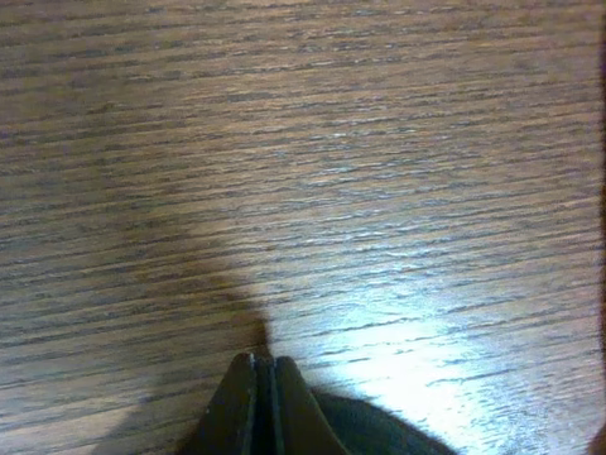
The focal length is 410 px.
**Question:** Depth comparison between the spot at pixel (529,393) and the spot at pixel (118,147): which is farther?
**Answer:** The spot at pixel (529,393)

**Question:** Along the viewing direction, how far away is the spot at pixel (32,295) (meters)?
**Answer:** 0.085 m

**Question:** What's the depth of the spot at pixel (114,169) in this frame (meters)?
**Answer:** 0.084 m

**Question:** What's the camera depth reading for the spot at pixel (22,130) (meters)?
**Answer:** 0.078 m

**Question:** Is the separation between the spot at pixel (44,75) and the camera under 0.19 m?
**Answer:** Yes

